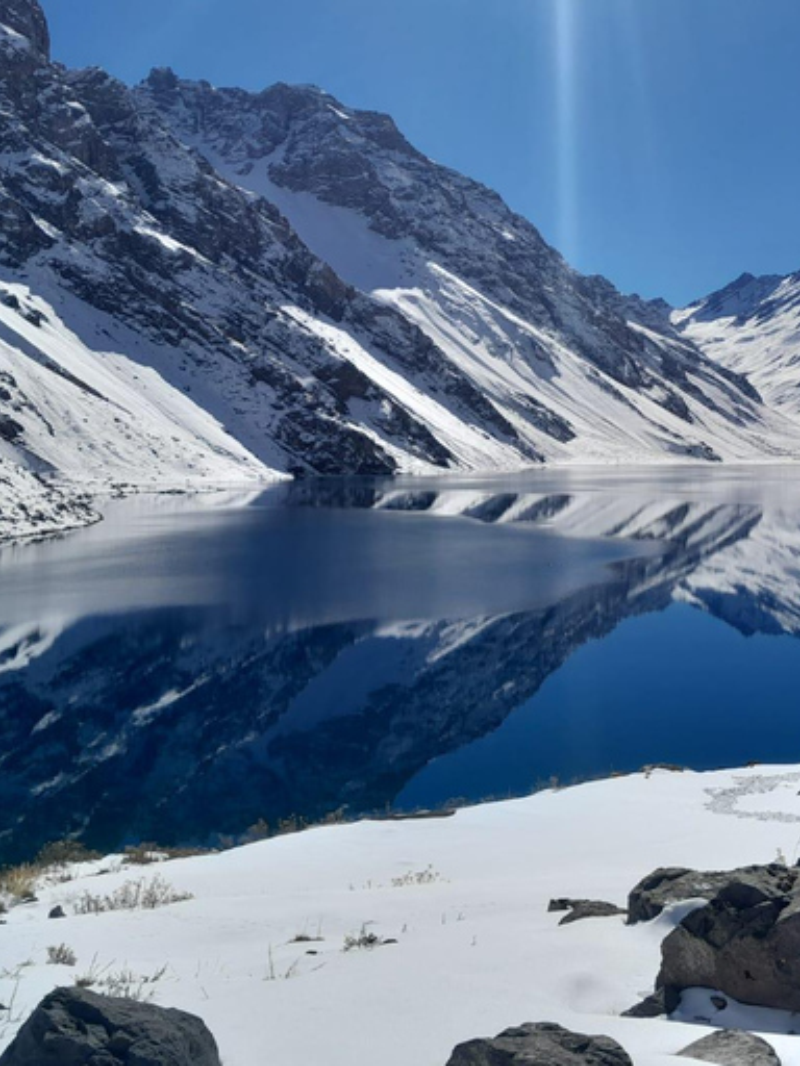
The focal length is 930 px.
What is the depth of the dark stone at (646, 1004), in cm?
650.0
